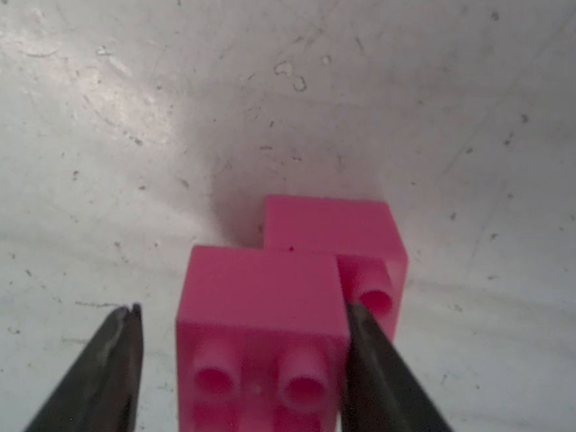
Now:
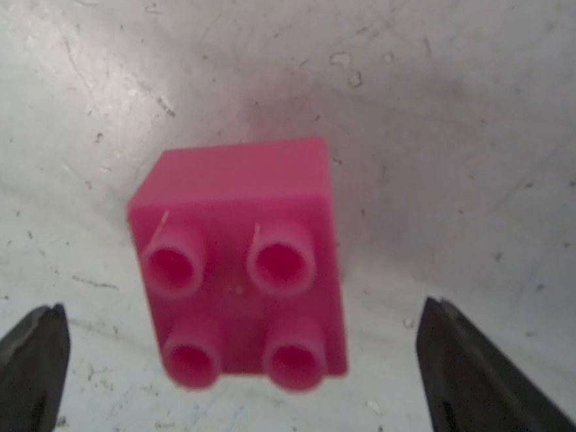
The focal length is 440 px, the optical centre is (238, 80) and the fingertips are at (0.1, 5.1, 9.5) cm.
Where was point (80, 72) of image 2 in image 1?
[46, 120]
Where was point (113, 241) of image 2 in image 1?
[107, 264]
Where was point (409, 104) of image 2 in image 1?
[352, 97]
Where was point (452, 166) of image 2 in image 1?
[399, 146]
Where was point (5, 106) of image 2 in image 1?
out of view
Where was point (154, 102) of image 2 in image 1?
[120, 135]
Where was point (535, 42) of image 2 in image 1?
[453, 25]
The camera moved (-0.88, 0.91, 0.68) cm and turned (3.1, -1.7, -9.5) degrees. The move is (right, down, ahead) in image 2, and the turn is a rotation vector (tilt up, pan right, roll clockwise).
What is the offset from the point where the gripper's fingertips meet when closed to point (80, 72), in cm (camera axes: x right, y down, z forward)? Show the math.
Match in image 1: (46, 120)
Lens distortion: small, but non-square pixels can throw off triangulation
Depth by eye ≈ 10.5 cm
Right of the camera = (x - centre x) · depth / focal length = (80 - 238) · 10.5 / 440 = -3.8 cm
Down from the camera = (y - centre y) · depth / focal length = (72 - 80) · 10.5 / 440 = -0.2 cm
From the fingertips = (right, down, depth) - fingertips = (-3.8, -0.2, 10.5) - (0.1, 5.1, 9.5) = (-3.9, -5.3, 1.0) cm
Between the fingers? no
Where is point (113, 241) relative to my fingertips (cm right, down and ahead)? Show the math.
Match in image 1: (107, 264)
Lens distortion: small, but non-square pixels can throw off triangulation
Depth by eye ≈ 11.7 cm
Right of the camera ≈ -3.3 cm
Down from the camera ≈ 4.0 cm
From the fingertips = (right, down, depth) - fingertips = (-3.3, 4.0, 11.7) - (0.1, 5.1, 9.5) = (-3.4, -1.1, 2.2) cm
Between the fingers? no
